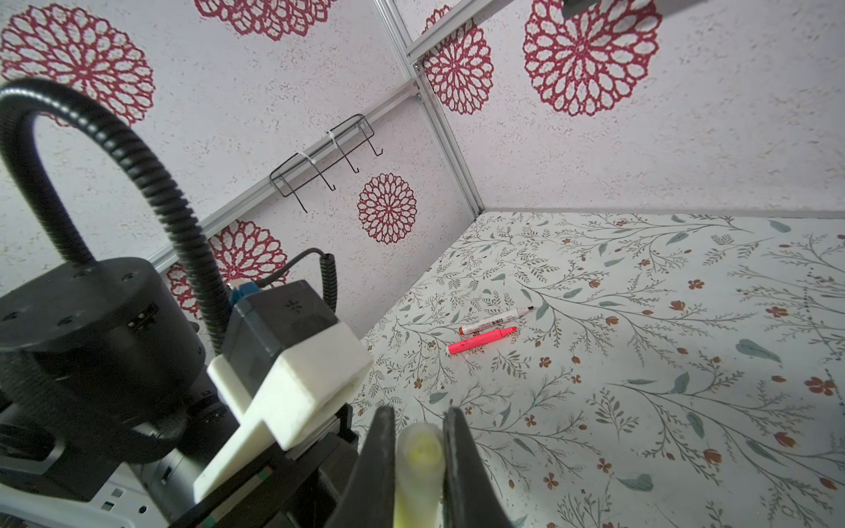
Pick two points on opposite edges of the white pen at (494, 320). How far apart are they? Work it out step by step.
Actual span ≈ 13.0 cm
Opposite edges: (459, 332), (533, 308)
Span in the image = √((533 − 459)² + (332 − 308)²) = 78 px
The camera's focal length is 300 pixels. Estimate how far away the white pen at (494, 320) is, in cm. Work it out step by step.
Distance from the camera = focal length × actual span ÷ span in the image = 300 × 13.0 ÷ 78 = 50.0 cm
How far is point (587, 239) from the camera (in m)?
0.55
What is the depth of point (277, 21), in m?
0.59
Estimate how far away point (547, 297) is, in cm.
49.3
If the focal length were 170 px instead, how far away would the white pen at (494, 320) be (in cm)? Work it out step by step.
Distance from the camera = focal length × actual span ÷ span in the image = 170 × 13.0 ÷ 78 = 28.3 cm
